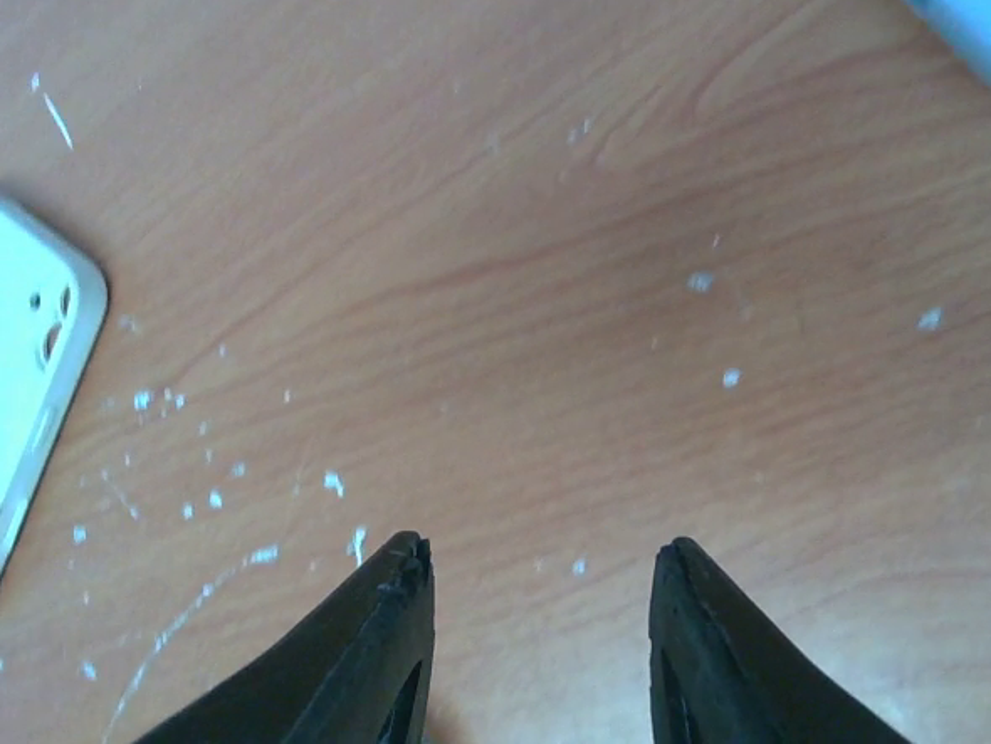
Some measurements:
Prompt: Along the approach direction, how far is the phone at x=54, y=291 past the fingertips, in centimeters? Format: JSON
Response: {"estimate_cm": 13.5}

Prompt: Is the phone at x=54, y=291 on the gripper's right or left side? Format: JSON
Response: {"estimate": "left"}

